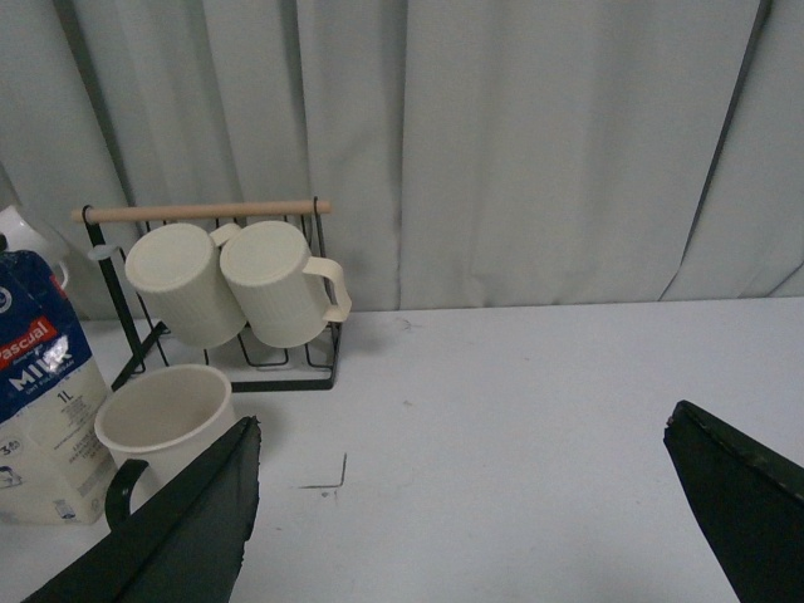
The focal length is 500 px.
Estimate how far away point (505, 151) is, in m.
0.512
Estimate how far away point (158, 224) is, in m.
0.504
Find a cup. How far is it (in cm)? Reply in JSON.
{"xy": [274, 277], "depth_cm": 40.9}
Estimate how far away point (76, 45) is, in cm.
46.3
